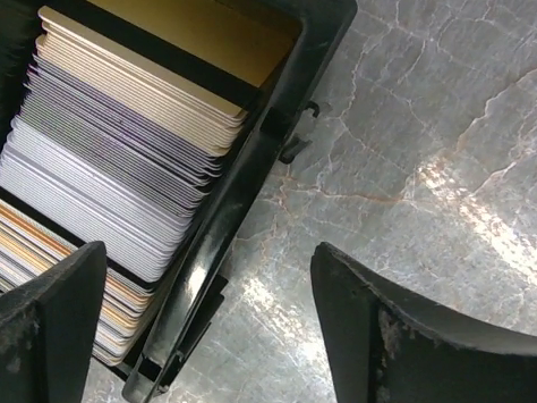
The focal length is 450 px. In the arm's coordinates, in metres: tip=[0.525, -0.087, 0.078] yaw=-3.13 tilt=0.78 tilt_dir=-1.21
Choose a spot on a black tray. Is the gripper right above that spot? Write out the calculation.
Black tray: pixel (238, 200)
Where the gripper would land: (206, 253)
Error right in the image: about 0.013 m
Error up in the image: about 0.021 m
Image right, in the arm's axes = (cos(yaw), sin(yaw)) = (cos(-3.13), sin(-3.13)) = (-1.000, -0.012)
Image up, in the arm's axes = (-sin(yaw), cos(yaw)) = (0.012, -1.000)
Move = error right * image right + error up * image up = 0.013 * (-1.000, -0.012) + 0.021 * (0.012, -1.000) = (-0.013, -0.021) m
Goal = tip + move = (0.525, -0.087) + (-0.013, -0.021) = (0.512, -0.108) m
Length of the move = sqrt((-0.013)^2 + (-0.021)^2) = 0.025 m
Lined up (within 0.02 m)? 0.025 >= 0.02, so no
